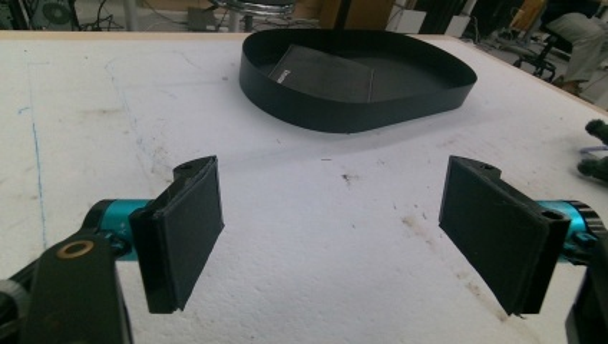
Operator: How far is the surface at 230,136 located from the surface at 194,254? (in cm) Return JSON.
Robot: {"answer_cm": 16}
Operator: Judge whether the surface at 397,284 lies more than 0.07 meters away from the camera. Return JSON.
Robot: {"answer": true}
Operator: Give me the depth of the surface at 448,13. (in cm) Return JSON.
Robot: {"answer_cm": 158}
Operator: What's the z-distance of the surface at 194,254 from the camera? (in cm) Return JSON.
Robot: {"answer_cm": 8}
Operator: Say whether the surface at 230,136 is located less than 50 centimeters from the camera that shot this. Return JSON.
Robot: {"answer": true}
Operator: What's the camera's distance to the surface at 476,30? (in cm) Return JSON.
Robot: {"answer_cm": 297}
